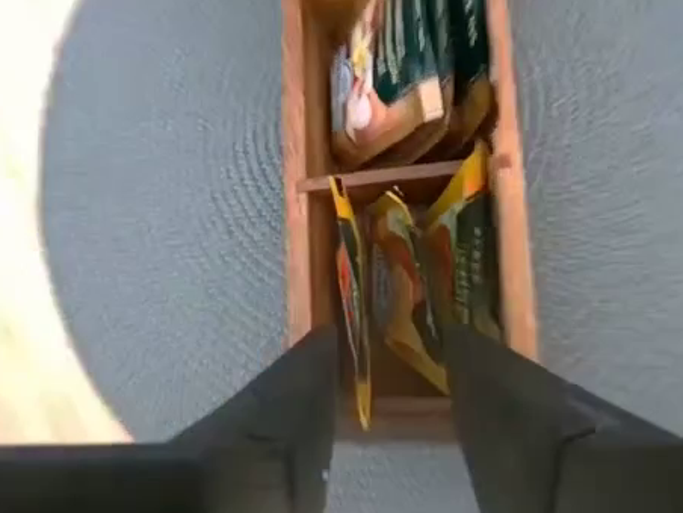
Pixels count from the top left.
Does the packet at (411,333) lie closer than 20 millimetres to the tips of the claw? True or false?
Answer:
False
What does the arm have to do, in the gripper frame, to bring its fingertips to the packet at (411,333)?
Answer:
Right by 0.9 centimetres; down by 2.1 centimetres; forward by 4.3 centimetres
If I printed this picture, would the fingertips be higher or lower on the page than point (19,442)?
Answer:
Higher
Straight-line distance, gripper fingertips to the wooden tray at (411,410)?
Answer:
Approx. 4.3 centimetres
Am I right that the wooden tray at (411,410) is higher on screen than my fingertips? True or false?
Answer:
False
